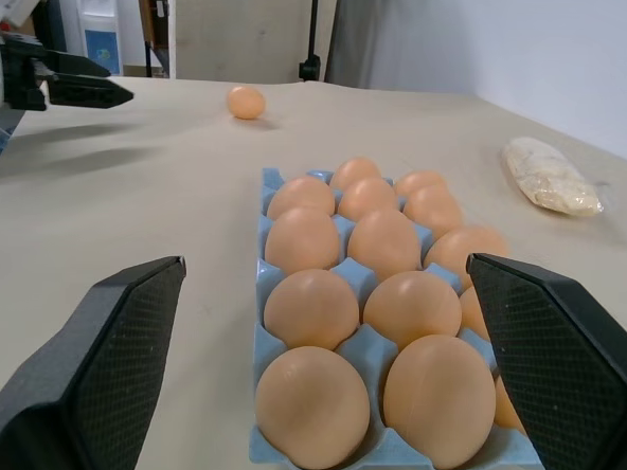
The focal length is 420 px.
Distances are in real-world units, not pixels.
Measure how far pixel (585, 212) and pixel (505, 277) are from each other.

Approximately 37.6 centimeters

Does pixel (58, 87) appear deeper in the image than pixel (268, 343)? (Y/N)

Y

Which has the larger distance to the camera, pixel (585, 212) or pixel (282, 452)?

Pixel (585, 212)

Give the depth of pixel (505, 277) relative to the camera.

Approximately 8.8 centimeters

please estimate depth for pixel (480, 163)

Approximately 51.3 centimeters

